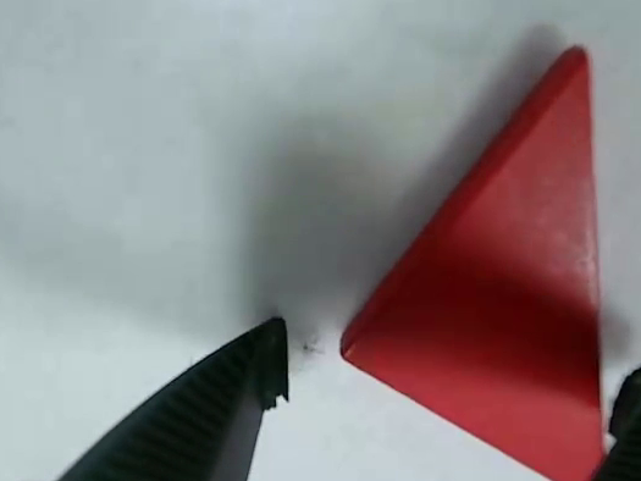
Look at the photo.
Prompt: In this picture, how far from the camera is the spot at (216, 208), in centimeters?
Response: 12.5

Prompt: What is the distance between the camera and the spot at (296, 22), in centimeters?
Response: 11.1

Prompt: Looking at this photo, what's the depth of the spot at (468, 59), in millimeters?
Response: 113

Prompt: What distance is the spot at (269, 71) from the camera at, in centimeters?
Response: 11.5

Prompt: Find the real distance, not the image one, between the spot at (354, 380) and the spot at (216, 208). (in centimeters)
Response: 5.7

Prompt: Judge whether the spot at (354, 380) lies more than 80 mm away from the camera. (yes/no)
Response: Yes.

